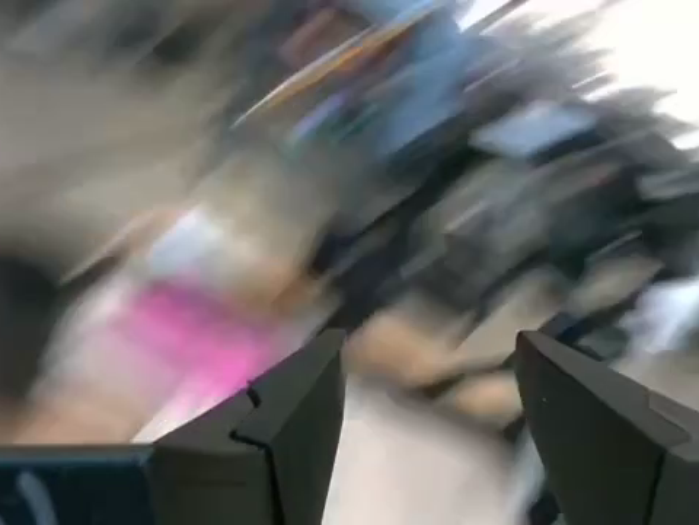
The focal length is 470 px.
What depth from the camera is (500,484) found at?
0.697 meters

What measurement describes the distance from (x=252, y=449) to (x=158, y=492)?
0.070 ft

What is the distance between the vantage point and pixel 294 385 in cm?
7.6

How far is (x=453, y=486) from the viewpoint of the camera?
2.145 feet

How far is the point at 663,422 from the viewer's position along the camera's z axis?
0.197ft

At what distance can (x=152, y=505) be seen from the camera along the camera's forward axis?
0.122ft

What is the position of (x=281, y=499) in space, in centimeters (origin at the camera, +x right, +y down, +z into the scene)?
(-0.9, 3.2, 6.4)

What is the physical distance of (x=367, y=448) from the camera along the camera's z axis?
2.107ft

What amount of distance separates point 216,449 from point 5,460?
0.023m

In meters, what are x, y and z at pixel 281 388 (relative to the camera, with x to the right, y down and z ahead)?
(-0.010, 0.020, 0.075)

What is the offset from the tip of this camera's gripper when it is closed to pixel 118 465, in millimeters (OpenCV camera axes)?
(-37, -5, -72)

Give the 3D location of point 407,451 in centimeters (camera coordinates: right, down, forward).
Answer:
(8.4, 27.2, 67.0)

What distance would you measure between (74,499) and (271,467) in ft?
0.085

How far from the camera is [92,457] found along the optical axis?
0.120 ft

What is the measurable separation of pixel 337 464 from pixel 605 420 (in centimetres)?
58.4

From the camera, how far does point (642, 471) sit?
0.058 m

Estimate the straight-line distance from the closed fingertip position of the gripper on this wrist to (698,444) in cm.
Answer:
5.9

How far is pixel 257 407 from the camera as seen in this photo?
0.069 meters

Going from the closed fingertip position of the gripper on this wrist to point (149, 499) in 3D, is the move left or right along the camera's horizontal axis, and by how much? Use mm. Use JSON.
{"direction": "left", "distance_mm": 35}
